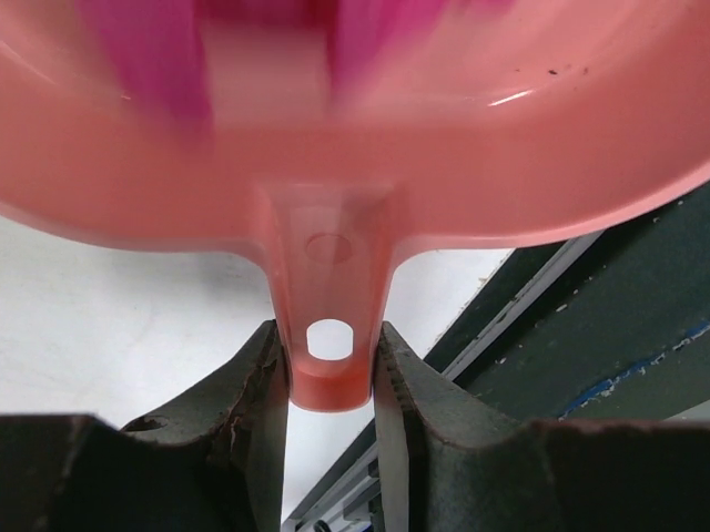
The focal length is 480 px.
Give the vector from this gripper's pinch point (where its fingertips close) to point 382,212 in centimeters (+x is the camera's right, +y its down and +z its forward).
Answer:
(1.3, -3.2, -4.2)

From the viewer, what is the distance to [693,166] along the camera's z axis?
8.0 cm

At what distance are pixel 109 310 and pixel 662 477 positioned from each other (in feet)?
0.563

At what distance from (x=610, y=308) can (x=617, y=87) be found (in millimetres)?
110

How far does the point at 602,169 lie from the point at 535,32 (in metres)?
0.029

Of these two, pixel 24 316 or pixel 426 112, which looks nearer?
pixel 426 112

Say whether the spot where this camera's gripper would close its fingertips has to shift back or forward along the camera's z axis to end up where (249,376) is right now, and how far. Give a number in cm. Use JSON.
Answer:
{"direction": "back", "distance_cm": 5.4}

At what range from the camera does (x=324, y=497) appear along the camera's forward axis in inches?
16.63

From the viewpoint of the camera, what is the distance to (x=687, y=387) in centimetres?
23.9

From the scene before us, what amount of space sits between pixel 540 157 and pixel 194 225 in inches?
2.81

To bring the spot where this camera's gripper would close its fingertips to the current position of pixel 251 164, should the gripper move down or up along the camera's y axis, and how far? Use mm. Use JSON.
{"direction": "up", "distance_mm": 42}

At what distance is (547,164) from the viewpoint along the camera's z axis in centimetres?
9.7

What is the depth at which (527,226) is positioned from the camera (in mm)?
92

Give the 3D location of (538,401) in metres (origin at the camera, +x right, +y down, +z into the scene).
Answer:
(0.095, 0.070, 0.251)

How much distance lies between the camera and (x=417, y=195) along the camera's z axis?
10.2cm

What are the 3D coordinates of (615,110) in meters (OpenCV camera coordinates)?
(0.050, -0.030, 0.093)

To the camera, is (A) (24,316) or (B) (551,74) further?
(A) (24,316)

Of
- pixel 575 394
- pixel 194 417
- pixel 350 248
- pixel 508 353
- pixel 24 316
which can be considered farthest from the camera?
pixel 575 394

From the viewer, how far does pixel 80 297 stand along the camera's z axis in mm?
159

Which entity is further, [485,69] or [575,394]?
[575,394]

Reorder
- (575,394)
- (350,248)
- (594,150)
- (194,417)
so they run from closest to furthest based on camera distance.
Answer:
1. (194,417)
2. (594,150)
3. (350,248)
4. (575,394)

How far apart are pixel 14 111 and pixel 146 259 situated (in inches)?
2.52

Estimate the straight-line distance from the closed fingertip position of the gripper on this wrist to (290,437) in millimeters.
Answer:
164

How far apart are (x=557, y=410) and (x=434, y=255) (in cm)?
16.2

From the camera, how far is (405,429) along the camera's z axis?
70 mm

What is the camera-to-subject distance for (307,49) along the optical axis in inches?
3.64

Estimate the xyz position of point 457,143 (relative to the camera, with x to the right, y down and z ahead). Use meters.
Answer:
(0.022, -0.026, 0.105)
